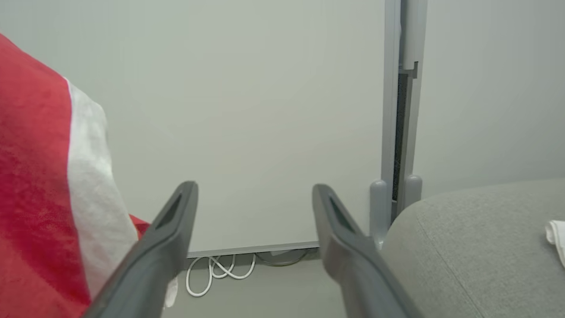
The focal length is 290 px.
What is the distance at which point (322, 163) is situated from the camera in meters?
0.692

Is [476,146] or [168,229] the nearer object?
[168,229]

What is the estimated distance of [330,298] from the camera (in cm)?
69.7

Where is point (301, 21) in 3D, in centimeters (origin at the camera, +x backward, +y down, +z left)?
(-58.1, -26.5, -3.6)

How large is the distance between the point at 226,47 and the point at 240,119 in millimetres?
149

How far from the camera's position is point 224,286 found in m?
0.756

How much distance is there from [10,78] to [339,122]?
0.587m

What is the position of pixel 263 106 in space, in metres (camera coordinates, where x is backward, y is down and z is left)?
(-0.637, -0.113, 0.042)

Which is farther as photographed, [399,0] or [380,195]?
[380,195]

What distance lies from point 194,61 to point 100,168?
50.4 cm

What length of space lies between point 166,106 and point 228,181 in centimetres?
22.3

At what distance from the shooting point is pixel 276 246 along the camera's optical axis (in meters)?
0.776

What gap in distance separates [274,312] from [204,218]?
285 millimetres

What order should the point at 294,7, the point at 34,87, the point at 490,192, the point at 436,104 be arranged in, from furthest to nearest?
the point at 436,104
the point at 294,7
the point at 490,192
the point at 34,87

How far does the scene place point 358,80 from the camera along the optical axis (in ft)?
2.057

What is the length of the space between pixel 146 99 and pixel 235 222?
0.363 m

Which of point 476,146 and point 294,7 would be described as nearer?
point 294,7

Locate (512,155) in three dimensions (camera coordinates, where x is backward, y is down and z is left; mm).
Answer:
(-709, -7, -536)

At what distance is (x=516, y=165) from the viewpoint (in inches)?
28.34

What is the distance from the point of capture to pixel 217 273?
797 millimetres

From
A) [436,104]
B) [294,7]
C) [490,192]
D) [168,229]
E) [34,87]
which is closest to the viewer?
[168,229]

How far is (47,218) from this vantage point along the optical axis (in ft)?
0.450

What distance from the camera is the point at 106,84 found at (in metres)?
0.605
